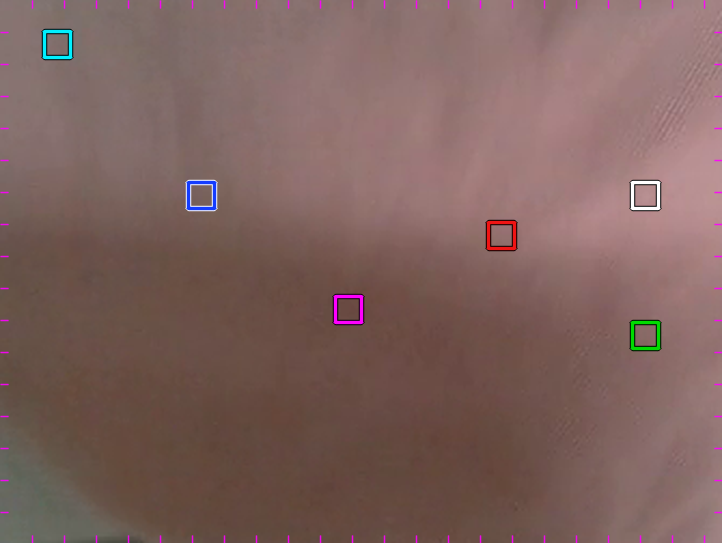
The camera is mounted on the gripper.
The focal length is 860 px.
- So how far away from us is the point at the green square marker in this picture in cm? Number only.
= 18.7
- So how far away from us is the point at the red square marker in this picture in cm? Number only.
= 18.4
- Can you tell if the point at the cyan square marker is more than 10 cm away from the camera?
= Yep
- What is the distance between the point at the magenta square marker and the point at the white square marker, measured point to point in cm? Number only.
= 8.2
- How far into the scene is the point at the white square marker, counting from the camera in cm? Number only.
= 20.1
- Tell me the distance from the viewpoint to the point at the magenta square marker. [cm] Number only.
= 17.0
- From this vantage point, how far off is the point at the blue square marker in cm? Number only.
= 17.1
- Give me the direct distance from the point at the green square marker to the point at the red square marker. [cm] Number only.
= 4.0
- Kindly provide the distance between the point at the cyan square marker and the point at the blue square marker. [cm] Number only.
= 4.3
